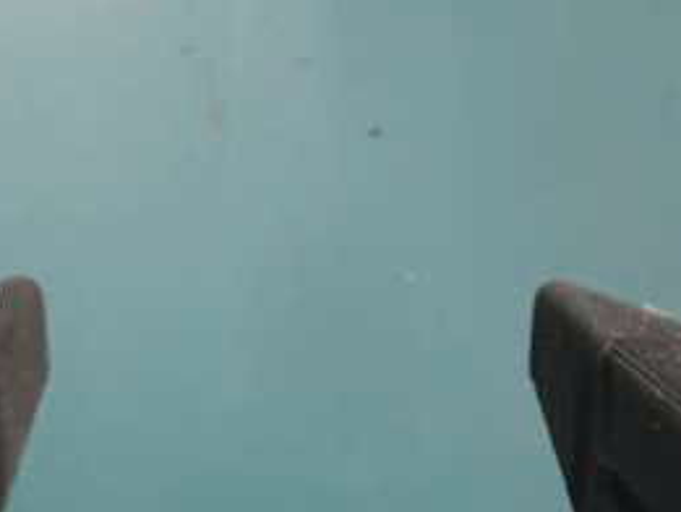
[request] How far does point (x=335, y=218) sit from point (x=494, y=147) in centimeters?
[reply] 2.9 centimeters
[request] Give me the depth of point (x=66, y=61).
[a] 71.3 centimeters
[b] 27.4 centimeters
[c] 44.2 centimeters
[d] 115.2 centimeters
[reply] [b]
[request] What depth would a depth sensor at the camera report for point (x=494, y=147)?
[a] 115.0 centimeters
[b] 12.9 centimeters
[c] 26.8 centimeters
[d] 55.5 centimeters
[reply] [c]
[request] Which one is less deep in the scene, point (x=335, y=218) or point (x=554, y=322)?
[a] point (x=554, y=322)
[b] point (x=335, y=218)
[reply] [a]
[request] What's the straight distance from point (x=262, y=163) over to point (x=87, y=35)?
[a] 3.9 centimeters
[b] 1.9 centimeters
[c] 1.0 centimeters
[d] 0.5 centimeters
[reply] [a]
